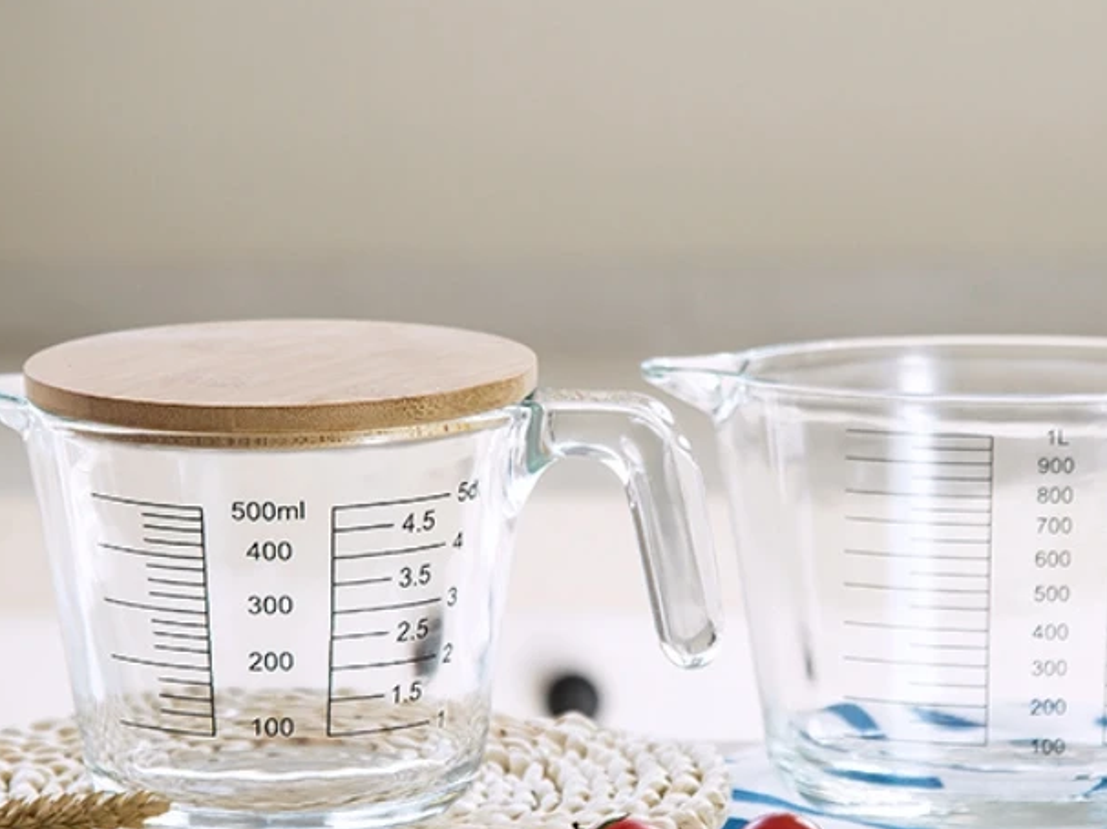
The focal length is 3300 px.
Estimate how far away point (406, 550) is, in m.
0.670
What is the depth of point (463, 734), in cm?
69.2
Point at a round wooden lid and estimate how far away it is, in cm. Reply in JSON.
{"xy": [280, 378], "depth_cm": 66.5}
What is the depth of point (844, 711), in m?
0.715
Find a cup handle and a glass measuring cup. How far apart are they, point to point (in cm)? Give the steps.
Cup handle: at (647, 497), depth ~ 70.1 cm
Glass measuring cup: at (322, 596), depth ~ 66.3 cm
Difference across the image ~ 6.8 cm
Depth difference = 70.1 - 66.3 = 3.8 cm
Total distance = sqrt(difference across the image**2 + depth difference**2) = sqrt(6.8**2 + 3.8**2) = 7.8 cm
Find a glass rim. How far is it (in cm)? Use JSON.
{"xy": [1038, 346], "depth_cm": 78.9}
